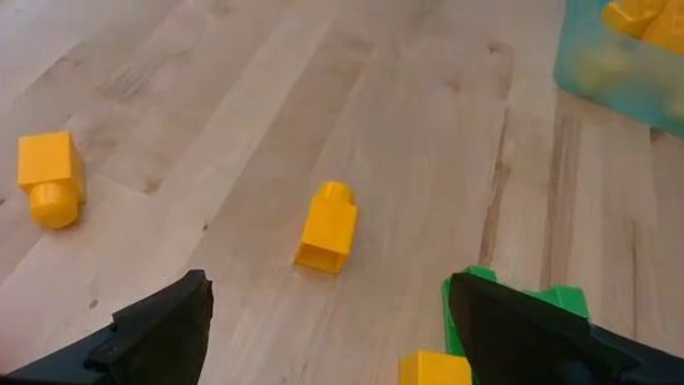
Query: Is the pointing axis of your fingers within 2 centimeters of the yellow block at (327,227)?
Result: No.
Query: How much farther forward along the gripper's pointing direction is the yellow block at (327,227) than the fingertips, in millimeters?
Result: The yellow block at (327,227): 148 millimeters.
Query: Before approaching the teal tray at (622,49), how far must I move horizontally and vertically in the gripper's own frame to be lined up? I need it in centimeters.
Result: It's 29.6 centimeters right and 8.4 centimeters up in the gripper's frame.
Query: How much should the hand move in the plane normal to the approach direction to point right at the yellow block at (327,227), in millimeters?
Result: You'd move 12 millimeters right and 34 millimeters down.
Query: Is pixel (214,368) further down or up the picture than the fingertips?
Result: In the picture, pixel (214,368) appears further down.
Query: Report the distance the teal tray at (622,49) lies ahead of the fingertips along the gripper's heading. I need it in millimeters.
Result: Roughly 306 millimeters ahead of the tips.
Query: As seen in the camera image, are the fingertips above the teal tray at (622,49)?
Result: No.
